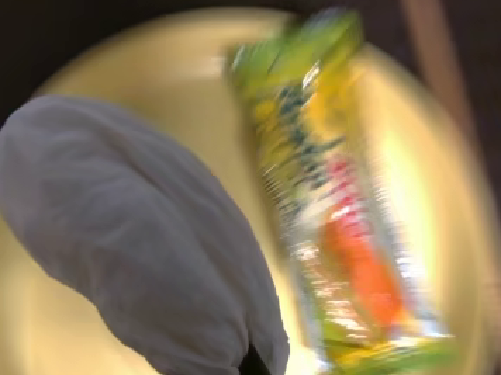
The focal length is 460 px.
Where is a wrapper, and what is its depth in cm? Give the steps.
Location: (377, 336)
Endpoints: (289, 30), (389, 374)
Span in pixels = √((389 − 289)² + (374 − 30)²) = 358 px
Real span ≈ 13.0 cm
Distance = focal length × real span / span in pixels = 460 × 13.0 / 358 = 16.7 cm
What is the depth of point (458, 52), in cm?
19.0
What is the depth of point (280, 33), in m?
0.159
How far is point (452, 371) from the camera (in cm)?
17.0
